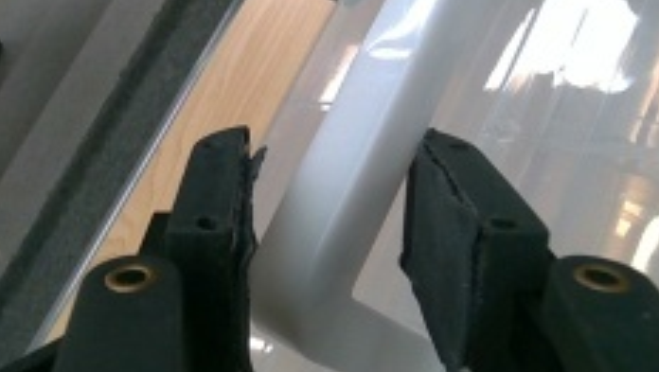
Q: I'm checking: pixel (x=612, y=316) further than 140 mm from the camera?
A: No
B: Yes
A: A
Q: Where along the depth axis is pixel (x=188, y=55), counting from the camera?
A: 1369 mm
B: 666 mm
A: A
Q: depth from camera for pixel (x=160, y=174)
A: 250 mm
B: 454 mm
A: B
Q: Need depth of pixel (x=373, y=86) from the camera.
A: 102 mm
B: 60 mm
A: A
